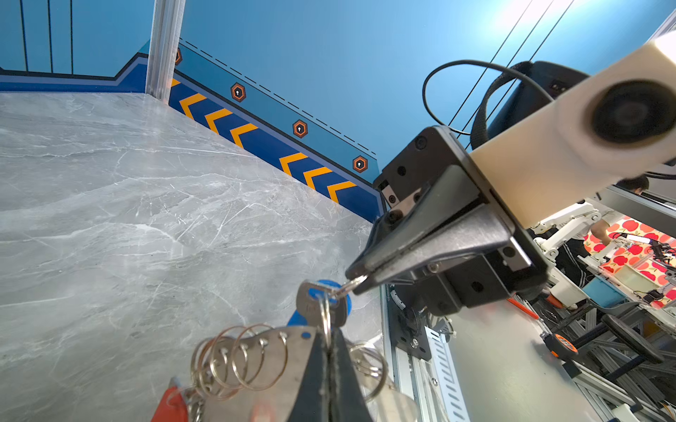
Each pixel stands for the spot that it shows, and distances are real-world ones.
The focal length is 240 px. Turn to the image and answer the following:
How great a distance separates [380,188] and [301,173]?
555 mm

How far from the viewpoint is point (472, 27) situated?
53.8 centimetres

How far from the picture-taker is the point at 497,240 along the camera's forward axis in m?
0.115

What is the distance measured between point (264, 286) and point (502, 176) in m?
0.298

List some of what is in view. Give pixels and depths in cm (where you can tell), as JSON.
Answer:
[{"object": "silver key", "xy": [316, 303], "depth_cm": 10.0}, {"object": "keyring", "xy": [292, 351]}, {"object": "blue tag", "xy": [299, 319]}]

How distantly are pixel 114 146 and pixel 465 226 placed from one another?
1.761ft

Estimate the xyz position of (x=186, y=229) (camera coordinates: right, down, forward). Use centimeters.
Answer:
(-20.7, 3.1, 34.2)

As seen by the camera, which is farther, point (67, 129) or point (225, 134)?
point (225, 134)

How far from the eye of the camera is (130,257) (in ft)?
0.896

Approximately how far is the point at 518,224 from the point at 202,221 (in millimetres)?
386

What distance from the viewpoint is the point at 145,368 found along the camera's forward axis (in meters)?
0.206

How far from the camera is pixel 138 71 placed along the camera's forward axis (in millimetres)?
624

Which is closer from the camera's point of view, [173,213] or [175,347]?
[175,347]

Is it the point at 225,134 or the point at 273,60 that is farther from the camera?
the point at 225,134

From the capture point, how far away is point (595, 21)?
504 mm

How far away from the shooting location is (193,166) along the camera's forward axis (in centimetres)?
47.3

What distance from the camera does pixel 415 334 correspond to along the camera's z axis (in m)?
0.386

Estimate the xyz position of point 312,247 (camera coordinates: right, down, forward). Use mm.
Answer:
(-33, 73, 454)
